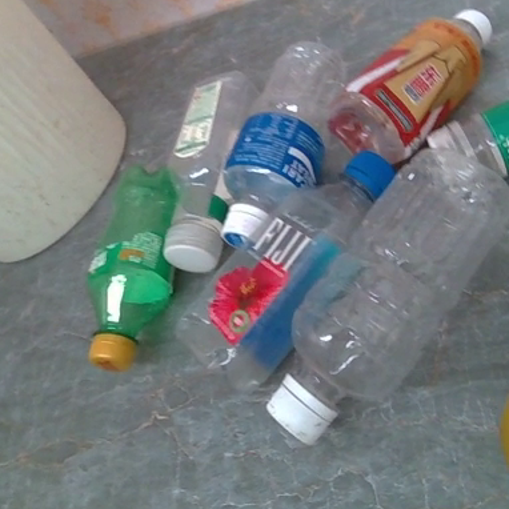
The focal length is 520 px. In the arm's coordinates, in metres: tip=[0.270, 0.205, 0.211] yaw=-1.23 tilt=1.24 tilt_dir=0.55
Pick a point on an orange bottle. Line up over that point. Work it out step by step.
Orange bottle: at (415, 83)
Going straight down, the gripper lands: below the picture
Offset right in the picture: about 0.043 m
Offset up in the picture: about 0.231 m
Picture right, in the arm's axes = (cos(yaw), sin(yaw)) = (cos(-1.23), sin(-1.23)) = (0.334, -0.942)
Picture up, in the arm's axes = (-sin(yaw), cos(yaw)) = (0.942, 0.334)
Move = offset right * picture right + offset up * picture up = 0.043 * (0.334, -0.942) + 0.231 * (0.942, 0.334) = (0.232, 0.037) m
New position = tip + move = (0.270, 0.205) + (0.232, 0.037) = (0.502, 0.242) m
Distance to move = sqrt(0.232^2 + 0.037^2) = 0.235 m
Lined up already (within 0.02 m)? 0.235 >= 0.02, so no
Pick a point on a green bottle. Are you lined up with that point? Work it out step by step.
Green bottle: at (128, 257)
Going straight down, the gripper lands: below the picture
Offset right in the picture: about -0.170 m
Offset up in the picture: about 0.181 m
Picture right, in the arm's axes = (cos(yaw), sin(yaw)) = (cos(-1.23), sin(-1.23)) = (0.334, -0.942)
Picture up, in the arm's axes = (-sin(yaw), cos(yaw)) = (0.942, 0.334)
Move = offset right * picture right + offset up * picture up = -0.170 * (0.334, -0.942) + 0.181 * (0.942, 0.334) = (0.114, 0.221) m
New position = tip + move = (0.270, 0.205) + (0.114, 0.221) = (0.384, 0.426) m
Distance to move = sqrt(0.114^2 + 0.221^2) = 0.249 m
Lined up (within 0.02 m)? 0.249 >= 0.02, so no
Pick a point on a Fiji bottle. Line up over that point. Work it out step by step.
Fiji bottle: at (267, 289)
Going straight down, the gripper lands: below the picture
Offset right in the picture: about -0.067 m
Offset up in the picture: about 0.123 m
Picture right, in the arm's axes = (cos(yaw), sin(yaw)) = (cos(-1.23), sin(-1.23)) = (0.334, -0.942)
Picture up, in the arm's axes = (-sin(yaw), cos(yaw)) = (0.942, 0.334)
Move = offset right * picture right + offset up * picture up = -0.067 * (0.334, -0.942) + 0.123 * (0.942, 0.334) = (0.093, 0.104) m
New position = tip + move = (0.270, 0.205) + (0.093, 0.104) = (0.363, 0.309) m
Distance to move = sqrt(0.093^2 + 0.104^2) = 0.140 m
Lined up already (within 0.02 m)? 0.140 >= 0.02, so no
